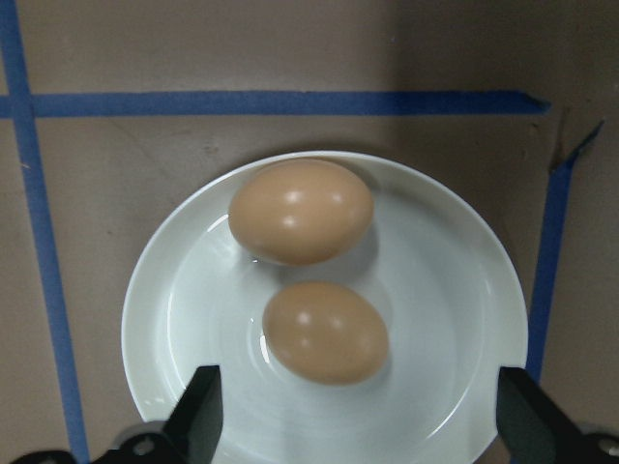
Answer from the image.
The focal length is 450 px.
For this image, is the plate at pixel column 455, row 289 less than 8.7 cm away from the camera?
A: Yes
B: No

B: No

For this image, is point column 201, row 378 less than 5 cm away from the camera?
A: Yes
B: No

B: No

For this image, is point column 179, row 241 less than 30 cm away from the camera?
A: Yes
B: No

A: Yes

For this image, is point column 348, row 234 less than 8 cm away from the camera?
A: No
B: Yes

A: No

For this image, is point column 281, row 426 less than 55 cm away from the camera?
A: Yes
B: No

A: Yes

